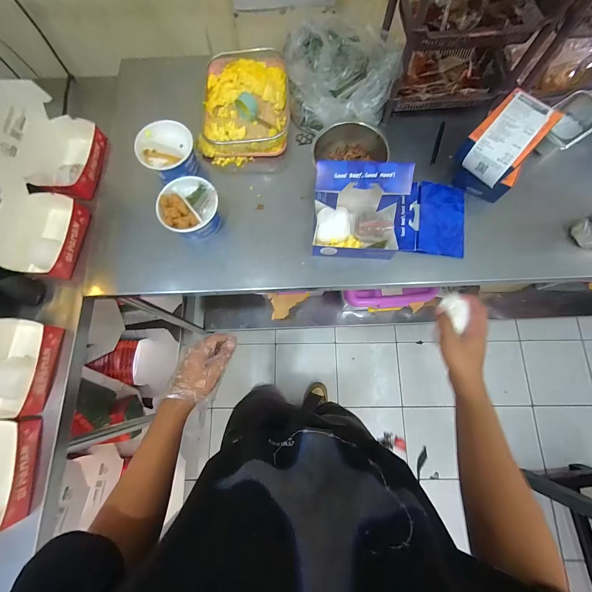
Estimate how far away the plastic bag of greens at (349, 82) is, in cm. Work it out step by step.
Endpoints: (315, 19), (315, 135)
True span ~ 27.8 cm
Apparent span = 135 - 19 = 116 px
Focal length ~ 290 px
Depth = focal length * true span / apparent span = 290 * 27.8 / 116 = 69.5 cm
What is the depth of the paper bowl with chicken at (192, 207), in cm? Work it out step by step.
Endpoints: (155, 207), (218, 207)
True span ~ 14.0 cm
Apparent span = 218 - 155 = 63 px
Depth = focal length * true span / apparent span = 290 * 14.0 / 63 = 64.4 cm
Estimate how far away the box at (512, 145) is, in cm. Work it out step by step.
Endpoints: (535, 98), (468, 192)
True span ~ 24.9 cm
Apparent span = sqrt((535 - 468)**2 + (192 - 98)**2) = 115 px
Depth = focal length * true span / apparent span = 290 * 24.9 / 115 = 62.8 cm
